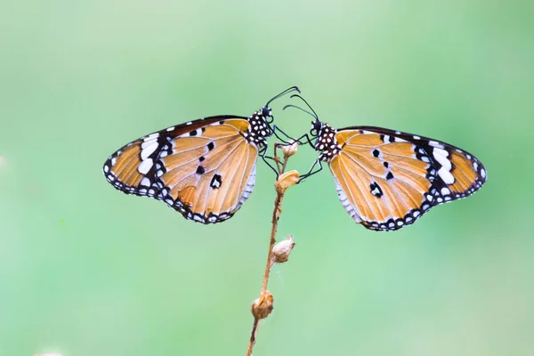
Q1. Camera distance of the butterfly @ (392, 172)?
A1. 22.8 centimetres or so.

